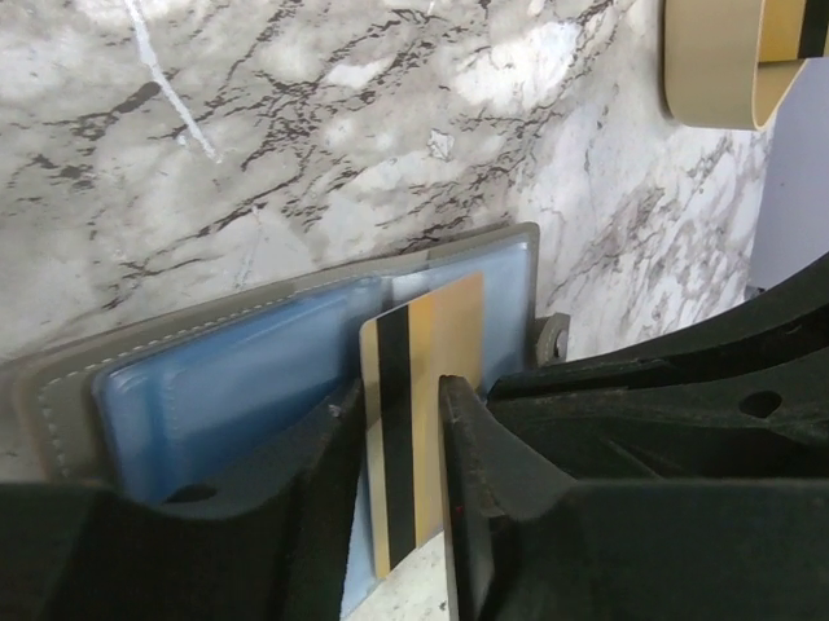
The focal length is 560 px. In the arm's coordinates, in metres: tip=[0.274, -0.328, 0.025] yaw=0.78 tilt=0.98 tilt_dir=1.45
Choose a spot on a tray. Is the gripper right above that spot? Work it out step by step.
Tray: at (709, 71)
Going straight down, the gripper lands at: (392, 384)
Offset right in the image: about 0.197 m
Offset up in the image: about 0.089 m
Image right, in the arm's axes = (cos(yaw), sin(yaw)) = (cos(0.78), sin(0.78)) = (0.711, 0.703)
Image up, in the arm's axes = (-sin(yaw), cos(yaw)) = (-0.703, 0.711)
Move = offset right * image right + offset up * image up = 0.197 * (0.711, 0.703) + 0.089 * (-0.703, 0.711) = (0.077, 0.202) m
Target = tip + move = (0.274, -0.328) + (0.077, 0.202) = (0.351, -0.126) m
Distance to move = sqrt(0.077^2 + 0.202^2) = 0.216 m
Lined up (within 0.02 m)? 0.216 >= 0.02, so no
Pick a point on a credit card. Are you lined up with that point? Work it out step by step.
Credit card: at (424, 388)
Going straight down, the gripper lands at: (392, 384)
Offset right in the image: about 0.013 m
Offset up in the image: about -0.006 m
Image right, in the arm's axes = (cos(yaw), sin(yaw)) = (cos(0.78), sin(0.78)) = (0.711, 0.703)
Image up, in the arm's axes = (-sin(yaw), cos(yaw)) = (-0.703, 0.711)
Move = offset right * image right + offset up * image up = 0.013 * (0.711, 0.703) + (-0.006) * (-0.703, 0.711) = (0.013, 0.005) m
Target = tip + move = (0.274, -0.328) + (0.013, 0.005) = (0.287, -0.323) m
Distance to move = sqrt(0.013^2 + 0.005^2) = 0.014 m
Lined up (within 0.02 m)? 0.014 < 0.02, so yes
